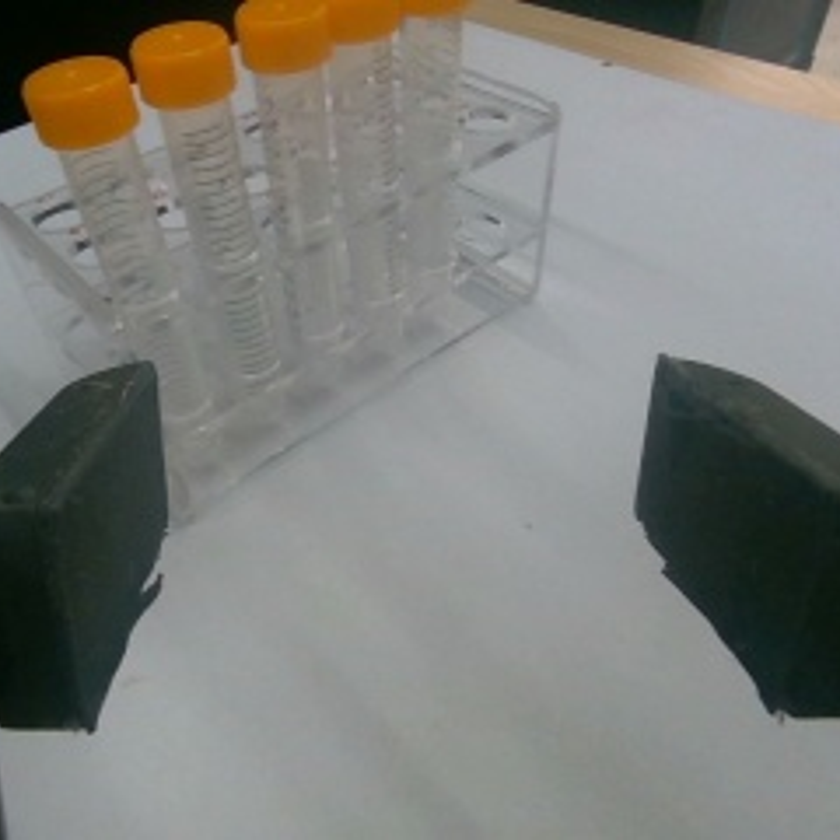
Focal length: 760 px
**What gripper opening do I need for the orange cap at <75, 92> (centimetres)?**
1.9

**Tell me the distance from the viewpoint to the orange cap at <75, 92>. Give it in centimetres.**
14.4

